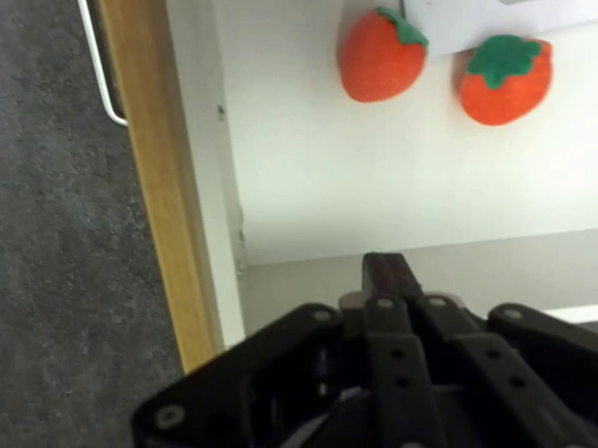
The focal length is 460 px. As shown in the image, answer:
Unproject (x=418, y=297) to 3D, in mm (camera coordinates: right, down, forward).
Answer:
(35, 21, 133)

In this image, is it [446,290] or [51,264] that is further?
[51,264]

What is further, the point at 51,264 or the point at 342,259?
the point at 51,264

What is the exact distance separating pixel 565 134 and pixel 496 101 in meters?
0.086

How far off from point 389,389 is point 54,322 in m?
1.356

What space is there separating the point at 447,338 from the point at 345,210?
24.0 cm

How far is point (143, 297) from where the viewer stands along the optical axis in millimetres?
1221

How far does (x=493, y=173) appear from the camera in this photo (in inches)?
13.33

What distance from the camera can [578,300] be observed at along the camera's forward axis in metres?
0.292

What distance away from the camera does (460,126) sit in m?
0.321

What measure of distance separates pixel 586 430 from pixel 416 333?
0.165ft

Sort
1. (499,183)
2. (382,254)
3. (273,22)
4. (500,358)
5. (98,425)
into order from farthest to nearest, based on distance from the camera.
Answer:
(98,425), (499,183), (273,22), (382,254), (500,358)

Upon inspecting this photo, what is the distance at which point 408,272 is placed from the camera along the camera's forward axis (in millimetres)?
151

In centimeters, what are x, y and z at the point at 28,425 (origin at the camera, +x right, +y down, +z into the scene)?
(-82.1, 61.2, 138.3)

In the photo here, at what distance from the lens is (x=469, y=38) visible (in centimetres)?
29.1

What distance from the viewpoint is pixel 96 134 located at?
3.363ft

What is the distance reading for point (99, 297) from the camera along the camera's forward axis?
1.211m

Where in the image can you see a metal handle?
(99,68)
